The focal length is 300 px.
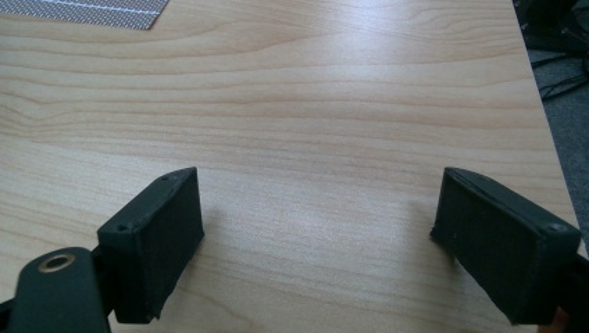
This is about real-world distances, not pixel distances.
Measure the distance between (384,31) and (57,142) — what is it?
15.3 cm

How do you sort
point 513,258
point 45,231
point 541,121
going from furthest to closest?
point 541,121, point 45,231, point 513,258

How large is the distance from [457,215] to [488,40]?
4.43 inches

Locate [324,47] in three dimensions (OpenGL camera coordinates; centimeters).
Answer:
(1.5, 5.7, -14.4)

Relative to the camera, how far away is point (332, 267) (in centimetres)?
9.6

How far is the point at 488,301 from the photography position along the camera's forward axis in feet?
0.297

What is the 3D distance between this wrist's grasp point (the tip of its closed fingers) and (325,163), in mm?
8

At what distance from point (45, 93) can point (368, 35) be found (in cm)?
15.0

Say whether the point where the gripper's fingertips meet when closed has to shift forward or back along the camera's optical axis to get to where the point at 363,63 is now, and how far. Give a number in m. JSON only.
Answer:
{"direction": "forward", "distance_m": 0.026}

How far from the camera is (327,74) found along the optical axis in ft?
0.445

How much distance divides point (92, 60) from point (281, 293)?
136mm

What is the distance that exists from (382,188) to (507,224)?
0.048 m

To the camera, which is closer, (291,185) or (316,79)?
(291,185)

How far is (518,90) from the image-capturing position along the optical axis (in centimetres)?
13.0

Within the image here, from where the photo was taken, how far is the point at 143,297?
0.205 ft

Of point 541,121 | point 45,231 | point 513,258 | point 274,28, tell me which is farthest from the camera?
point 274,28

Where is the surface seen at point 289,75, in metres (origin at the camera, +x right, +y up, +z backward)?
(-0.002, 0.041, -0.135)

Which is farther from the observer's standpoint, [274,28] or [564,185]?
[274,28]

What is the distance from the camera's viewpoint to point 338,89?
0.131 metres

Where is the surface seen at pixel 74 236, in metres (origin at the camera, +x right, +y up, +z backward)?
(-0.074, -0.024, -0.101)

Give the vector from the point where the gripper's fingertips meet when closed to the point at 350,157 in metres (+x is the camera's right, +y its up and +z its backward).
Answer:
(0.013, 0.010, -0.003)

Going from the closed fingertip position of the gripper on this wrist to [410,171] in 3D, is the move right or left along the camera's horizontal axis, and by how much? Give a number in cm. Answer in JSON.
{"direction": "right", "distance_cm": 3.4}

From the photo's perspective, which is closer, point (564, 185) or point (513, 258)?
point (513, 258)

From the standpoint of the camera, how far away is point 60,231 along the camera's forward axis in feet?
0.334

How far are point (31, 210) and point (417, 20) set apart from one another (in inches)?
7.32

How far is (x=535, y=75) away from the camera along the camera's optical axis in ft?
3.477

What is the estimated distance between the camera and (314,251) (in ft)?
0.322
